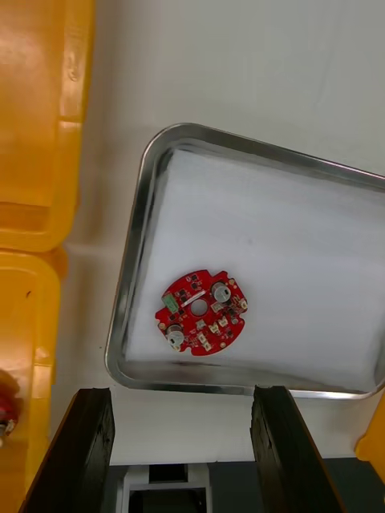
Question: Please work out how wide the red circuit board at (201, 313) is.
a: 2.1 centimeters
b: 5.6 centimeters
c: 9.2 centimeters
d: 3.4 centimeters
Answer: c: 9.2 centimeters

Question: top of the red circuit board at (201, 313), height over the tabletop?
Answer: 2.1 centimeters.

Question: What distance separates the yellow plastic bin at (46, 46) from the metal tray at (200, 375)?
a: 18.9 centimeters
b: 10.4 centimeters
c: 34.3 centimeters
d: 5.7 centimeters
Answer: c: 34.3 centimeters

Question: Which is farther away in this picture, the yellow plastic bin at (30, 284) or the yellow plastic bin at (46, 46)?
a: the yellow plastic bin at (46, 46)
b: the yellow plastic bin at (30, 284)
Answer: b: the yellow plastic bin at (30, 284)

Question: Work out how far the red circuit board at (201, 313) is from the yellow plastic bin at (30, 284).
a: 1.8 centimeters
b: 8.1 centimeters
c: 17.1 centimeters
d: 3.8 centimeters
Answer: c: 17.1 centimeters

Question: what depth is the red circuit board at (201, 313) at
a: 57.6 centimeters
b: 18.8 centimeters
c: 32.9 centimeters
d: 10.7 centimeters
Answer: c: 32.9 centimeters

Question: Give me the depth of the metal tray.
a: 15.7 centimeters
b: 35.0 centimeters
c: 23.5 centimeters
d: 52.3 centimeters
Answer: b: 35.0 centimeters

